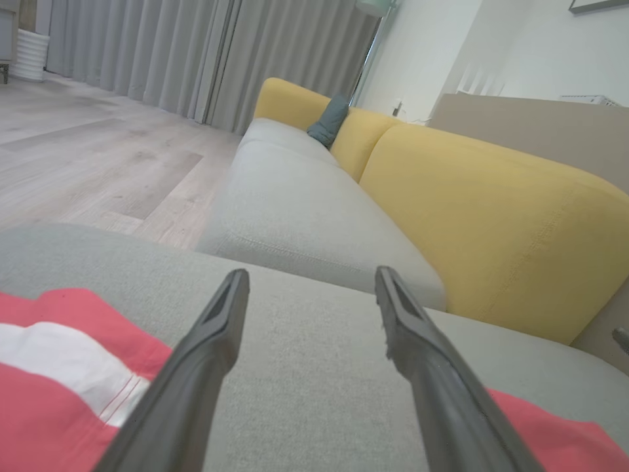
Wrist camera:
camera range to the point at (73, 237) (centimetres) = 37
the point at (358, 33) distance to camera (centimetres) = 339
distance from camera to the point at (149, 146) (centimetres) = 206
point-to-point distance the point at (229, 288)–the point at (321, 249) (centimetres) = 56
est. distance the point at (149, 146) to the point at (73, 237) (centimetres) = 195
